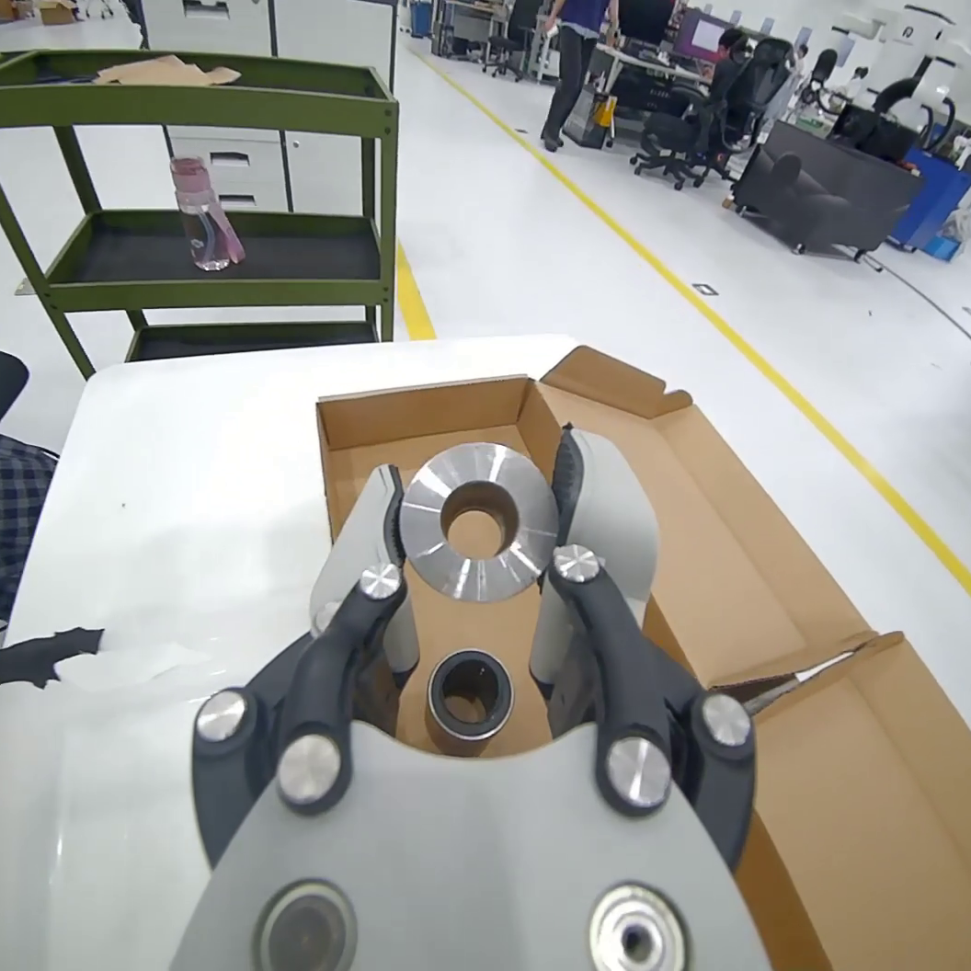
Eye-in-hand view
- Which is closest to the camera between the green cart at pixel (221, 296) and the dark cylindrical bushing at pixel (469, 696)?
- the dark cylindrical bushing
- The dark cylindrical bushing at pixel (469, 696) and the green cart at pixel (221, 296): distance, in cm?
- 89.3 centimetres
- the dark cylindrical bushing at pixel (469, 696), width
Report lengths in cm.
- 4.9 centimetres
